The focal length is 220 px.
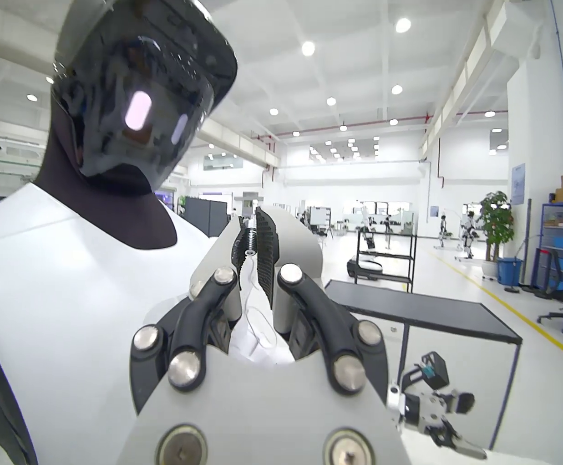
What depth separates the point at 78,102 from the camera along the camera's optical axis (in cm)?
19.2

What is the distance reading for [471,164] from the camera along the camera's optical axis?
6.23 meters

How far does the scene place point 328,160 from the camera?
24.639 ft

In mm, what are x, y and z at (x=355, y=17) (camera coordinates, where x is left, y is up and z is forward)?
(-1297, 3746, 3492)

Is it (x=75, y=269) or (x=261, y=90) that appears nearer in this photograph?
(x=75, y=269)

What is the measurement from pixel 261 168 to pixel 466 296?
6.39 meters

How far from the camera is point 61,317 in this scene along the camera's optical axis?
6.11 inches

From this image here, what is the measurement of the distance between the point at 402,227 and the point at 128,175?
7492 mm

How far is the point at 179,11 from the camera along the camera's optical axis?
6.82 inches

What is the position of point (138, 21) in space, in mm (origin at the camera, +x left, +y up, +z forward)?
(127, 186, 166)

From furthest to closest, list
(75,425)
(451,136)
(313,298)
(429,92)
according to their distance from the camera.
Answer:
(451,136), (429,92), (75,425), (313,298)

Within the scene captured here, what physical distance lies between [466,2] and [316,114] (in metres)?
4.01

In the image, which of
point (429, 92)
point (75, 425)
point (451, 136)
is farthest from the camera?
point (451, 136)

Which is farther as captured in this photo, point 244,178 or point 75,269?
point 244,178

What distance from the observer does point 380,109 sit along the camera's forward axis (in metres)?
6.17

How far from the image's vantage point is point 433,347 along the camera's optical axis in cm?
83.7

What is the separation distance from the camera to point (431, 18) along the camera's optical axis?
11.035ft

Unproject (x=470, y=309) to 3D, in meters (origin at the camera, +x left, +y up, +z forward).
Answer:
(-0.832, -0.341, 0.973)

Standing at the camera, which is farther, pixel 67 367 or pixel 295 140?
pixel 295 140

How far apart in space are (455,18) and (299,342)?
5.76m

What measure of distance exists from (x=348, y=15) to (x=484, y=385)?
509.2 centimetres

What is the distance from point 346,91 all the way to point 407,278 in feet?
15.77

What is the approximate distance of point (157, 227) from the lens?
26.6 centimetres
